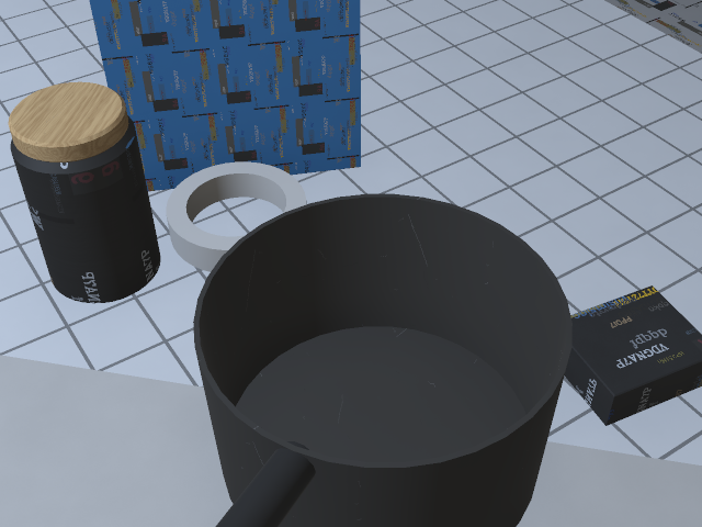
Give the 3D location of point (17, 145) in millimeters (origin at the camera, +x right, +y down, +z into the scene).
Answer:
(-210, -74, 588)

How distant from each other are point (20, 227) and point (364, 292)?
0.957ft

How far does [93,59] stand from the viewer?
915 millimetres

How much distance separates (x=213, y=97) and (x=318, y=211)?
0.632 ft

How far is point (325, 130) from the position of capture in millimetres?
751

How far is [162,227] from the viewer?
0.729 m

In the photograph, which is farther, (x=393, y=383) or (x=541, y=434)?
(x=393, y=383)

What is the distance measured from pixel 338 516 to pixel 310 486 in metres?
0.024

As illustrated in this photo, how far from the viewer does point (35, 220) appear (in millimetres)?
625

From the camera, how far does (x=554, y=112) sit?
0.840m

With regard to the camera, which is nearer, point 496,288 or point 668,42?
point 496,288

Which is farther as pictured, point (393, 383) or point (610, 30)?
point (610, 30)

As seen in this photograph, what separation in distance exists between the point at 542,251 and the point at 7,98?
1.674ft

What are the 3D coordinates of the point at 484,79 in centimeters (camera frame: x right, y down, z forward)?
(12.5, -17.3, 88.2)

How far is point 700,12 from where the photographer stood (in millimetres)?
2516

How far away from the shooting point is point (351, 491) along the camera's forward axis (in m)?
0.442

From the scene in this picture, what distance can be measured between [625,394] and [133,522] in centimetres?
30.1

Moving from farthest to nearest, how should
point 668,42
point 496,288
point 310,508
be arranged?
point 668,42, point 496,288, point 310,508

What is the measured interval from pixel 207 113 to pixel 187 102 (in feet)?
0.061

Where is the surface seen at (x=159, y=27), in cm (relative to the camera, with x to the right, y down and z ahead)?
(-13.6, -16.8, 66.7)

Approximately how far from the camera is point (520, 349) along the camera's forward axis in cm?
57.6

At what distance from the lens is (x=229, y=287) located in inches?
21.43

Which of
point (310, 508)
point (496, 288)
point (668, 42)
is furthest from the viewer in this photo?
point (668, 42)
